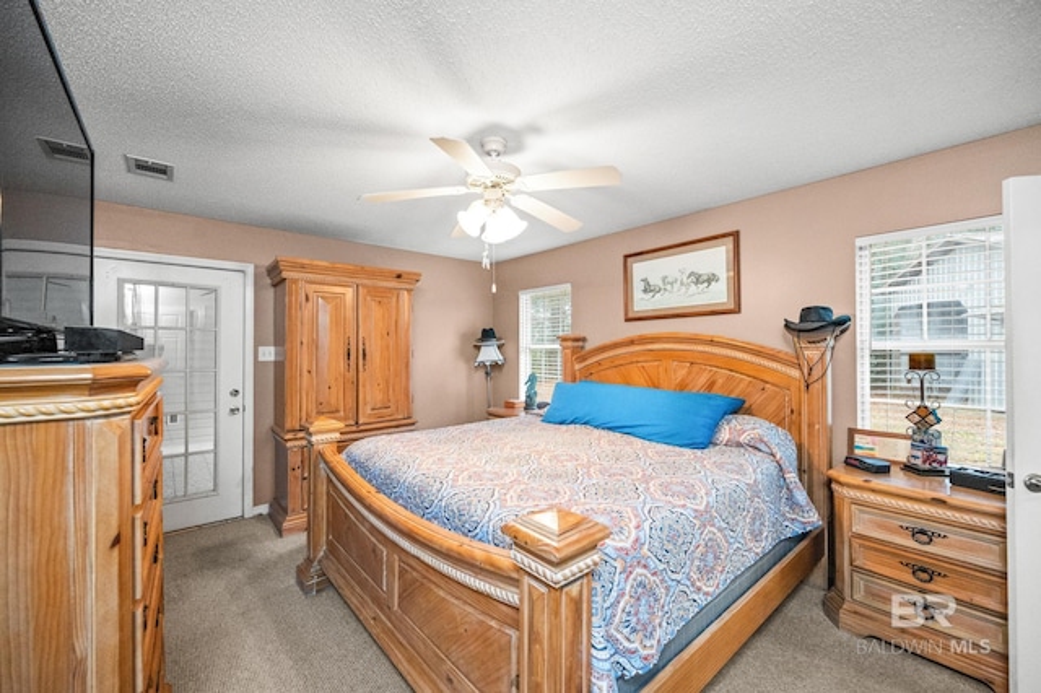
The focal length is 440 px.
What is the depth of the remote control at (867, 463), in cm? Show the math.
Edge pixels: (844, 461), (891, 468)
Real span parallel to the image plane ≈ 24.8 cm
Span in the image = √((891 - 844)² + (468 - 461)²) = 48 px
Distance = focal length × real span / span in the image = 440 × 24.8 / 48 = 227.3 cm
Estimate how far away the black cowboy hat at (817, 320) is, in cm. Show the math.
Edge pixels: (783, 320), (851, 320)
Real span parallel to the image plane ≈ 39.8 cm
Span in the image = 851 - 783 = 68 px
Distance = focal length × real span / span in the image = 440 × 39.8 / 68 = 257.5 cm
